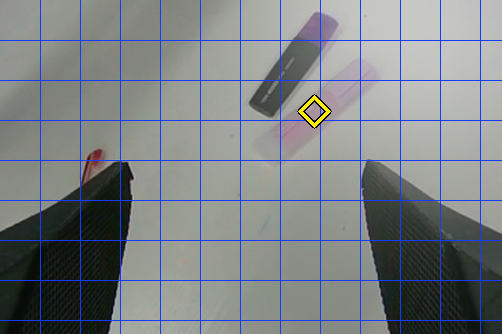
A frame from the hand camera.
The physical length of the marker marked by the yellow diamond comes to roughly 4.5 inches.
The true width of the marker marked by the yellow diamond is 1.0 inches.
